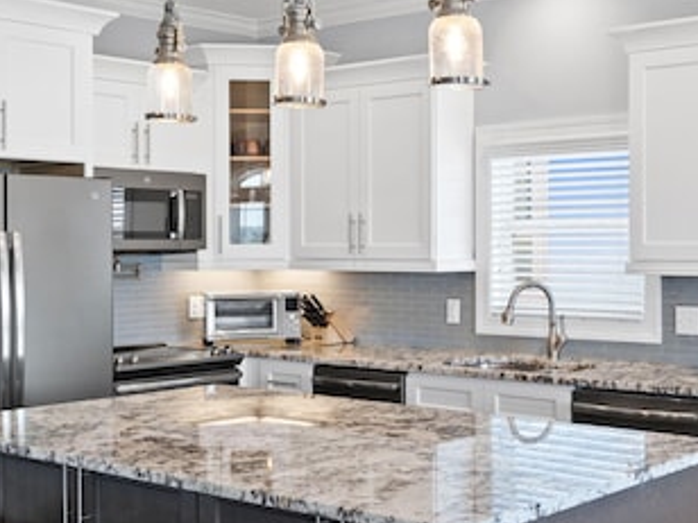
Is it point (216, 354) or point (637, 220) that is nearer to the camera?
point (637, 220)

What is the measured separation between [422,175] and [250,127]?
1.08 m

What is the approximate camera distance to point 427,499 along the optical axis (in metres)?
2.31

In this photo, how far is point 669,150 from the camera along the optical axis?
4.43 metres

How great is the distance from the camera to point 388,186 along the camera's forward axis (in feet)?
18.4

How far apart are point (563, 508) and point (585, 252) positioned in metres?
2.98

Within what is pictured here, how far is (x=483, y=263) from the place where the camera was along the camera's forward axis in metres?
5.50

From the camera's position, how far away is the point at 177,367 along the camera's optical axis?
5498 mm

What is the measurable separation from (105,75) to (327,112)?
1.08m

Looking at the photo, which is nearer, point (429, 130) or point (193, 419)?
point (193, 419)

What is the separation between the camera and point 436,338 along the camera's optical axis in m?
5.76

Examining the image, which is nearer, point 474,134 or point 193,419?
point 193,419

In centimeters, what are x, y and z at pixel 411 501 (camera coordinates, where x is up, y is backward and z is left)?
(-49, -229, -13)

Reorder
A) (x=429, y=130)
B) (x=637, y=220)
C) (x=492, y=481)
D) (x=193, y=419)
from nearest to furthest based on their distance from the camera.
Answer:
(x=492, y=481) → (x=193, y=419) → (x=637, y=220) → (x=429, y=130)

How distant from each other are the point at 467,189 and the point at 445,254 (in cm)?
36

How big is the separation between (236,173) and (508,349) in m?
1.73

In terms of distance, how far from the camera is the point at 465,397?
4.82 meters

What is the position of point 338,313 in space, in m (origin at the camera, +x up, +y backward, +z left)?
(-0.28, -6.21, 0.05)

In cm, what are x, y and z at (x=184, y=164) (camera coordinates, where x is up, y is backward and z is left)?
(50, -590, 83)

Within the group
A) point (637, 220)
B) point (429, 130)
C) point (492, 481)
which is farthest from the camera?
point (429, 130)

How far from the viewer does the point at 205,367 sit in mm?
5631

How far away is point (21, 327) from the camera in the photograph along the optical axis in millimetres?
4672

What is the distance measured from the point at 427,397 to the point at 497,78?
161 cm
